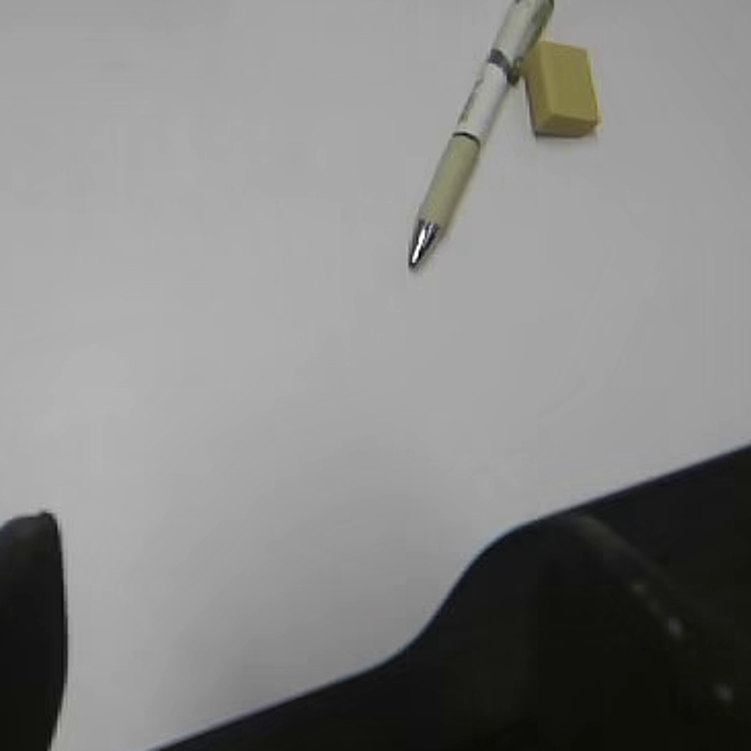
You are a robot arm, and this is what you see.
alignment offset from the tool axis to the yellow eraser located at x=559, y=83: 0.098 meters right, 0.024 meters up.
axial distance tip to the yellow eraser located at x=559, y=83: 0.275 meters.
